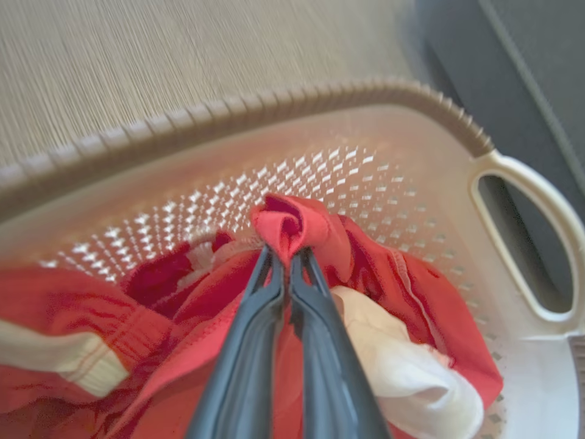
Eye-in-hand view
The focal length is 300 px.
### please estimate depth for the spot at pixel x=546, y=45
Roughly 26.4 centimetres

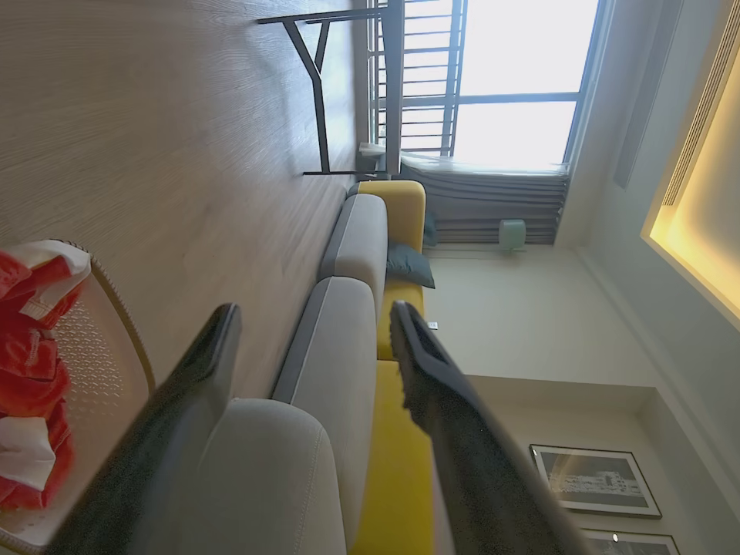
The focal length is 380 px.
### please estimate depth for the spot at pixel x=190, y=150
Roughly 80.6 centimetres

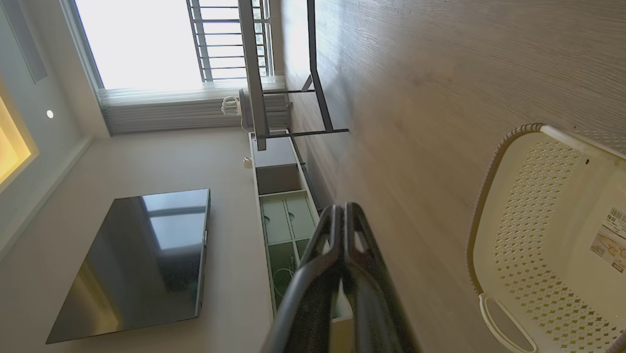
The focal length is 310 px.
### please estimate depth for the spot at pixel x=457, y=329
Roughly 82.0 centimetres

